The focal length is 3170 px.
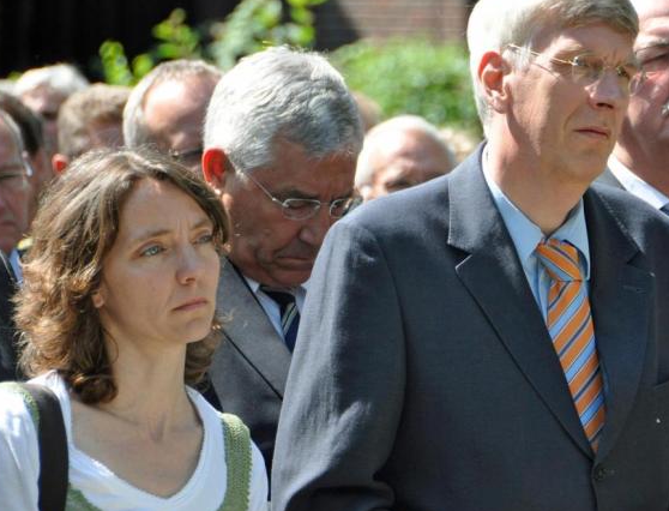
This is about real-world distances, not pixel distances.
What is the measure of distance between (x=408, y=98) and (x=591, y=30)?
17886 mm

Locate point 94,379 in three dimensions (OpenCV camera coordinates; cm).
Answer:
(-50, 26, 661)

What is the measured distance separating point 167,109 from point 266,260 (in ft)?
9.29

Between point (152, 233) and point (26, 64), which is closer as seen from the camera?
point (152, 233)

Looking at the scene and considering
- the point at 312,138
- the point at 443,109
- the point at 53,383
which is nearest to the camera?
the point at 53,383

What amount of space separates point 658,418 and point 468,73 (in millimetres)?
18035

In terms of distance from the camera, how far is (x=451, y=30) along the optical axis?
26498 millimetres

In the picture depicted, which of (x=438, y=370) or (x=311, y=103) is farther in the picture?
(x=311, y=103)

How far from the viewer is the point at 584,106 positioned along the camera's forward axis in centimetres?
718

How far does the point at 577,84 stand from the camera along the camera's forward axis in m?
7.16

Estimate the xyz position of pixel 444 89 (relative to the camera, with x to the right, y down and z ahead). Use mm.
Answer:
(874, -1323, 25229)

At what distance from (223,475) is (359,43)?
801 inches

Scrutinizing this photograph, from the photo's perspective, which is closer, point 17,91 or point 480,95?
point 480,95

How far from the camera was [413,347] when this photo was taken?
6.86m

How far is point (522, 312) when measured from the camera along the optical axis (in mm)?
6989

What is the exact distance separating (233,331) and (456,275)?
4.06 feet

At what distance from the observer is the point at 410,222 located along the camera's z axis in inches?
278

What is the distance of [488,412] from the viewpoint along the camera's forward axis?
22.3ft

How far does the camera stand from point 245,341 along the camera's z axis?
26.4ft

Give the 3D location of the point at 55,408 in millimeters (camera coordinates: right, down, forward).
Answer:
(-560, 307, 6352)

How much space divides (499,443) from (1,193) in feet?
18.0

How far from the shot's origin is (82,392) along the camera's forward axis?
6.59 meters

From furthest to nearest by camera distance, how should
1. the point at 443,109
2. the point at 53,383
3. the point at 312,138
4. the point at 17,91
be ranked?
the point at 443,109, the point at 17,91, the point at 312,138, the point at 53,383
